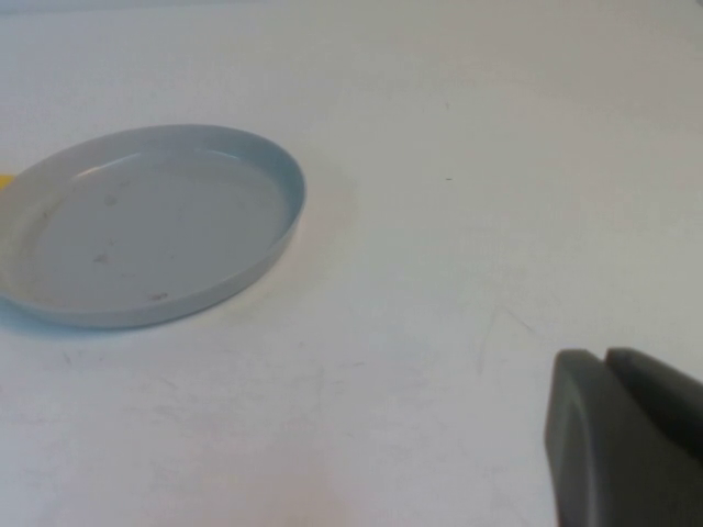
Q1. In this picture, how far from the camera is the grey plate at 66,313 (metres)? Digits only.
A1. 0.321

Q2. In this picture, how far from the camera is the surface at 486,142 (metres)? Digits only.
A2. 0.461

Q3. In this picture, how far from the camera is the surface at 601,56 (metres)? Digits only.
A3. 0.563

Q4. In this picture, how far from the camera is the surface at 307,415 (metres)? Digits only.
A4. 0.286

Q5. In this picture, how far from the camera is the surface at 101,178 (metres)? Digits only.
A5. 0.439

Q6. In this picture, how far from the camera is the surface at 71,153 (metres)? Digits only.
A6. 0.438

Q7. Checking: how far is the surface at 413,288 from my camera right now (metres)? Digits only.
A7. 0.347

